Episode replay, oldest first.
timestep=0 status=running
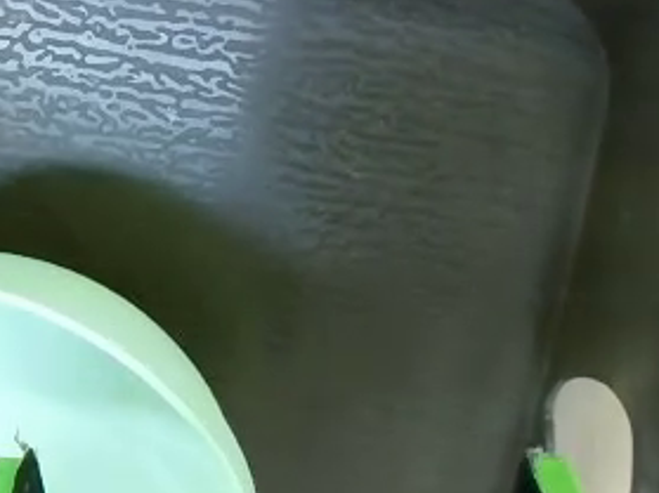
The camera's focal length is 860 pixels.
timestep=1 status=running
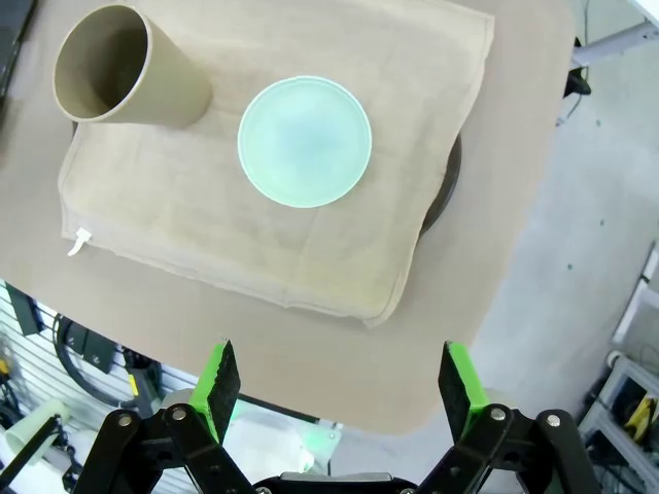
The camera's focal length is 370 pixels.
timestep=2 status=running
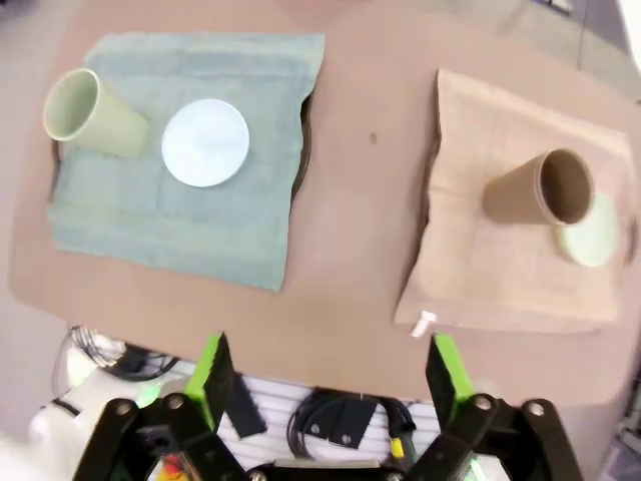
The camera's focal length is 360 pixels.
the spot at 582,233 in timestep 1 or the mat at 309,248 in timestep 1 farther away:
The spot at 582,233 in timestep 1.
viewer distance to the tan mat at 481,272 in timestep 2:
47.8cm.
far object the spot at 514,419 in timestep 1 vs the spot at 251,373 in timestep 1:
The spot at 251,373 in timestep 1.
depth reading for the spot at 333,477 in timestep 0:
20.9cm.
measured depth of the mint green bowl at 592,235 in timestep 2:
44.9cm.
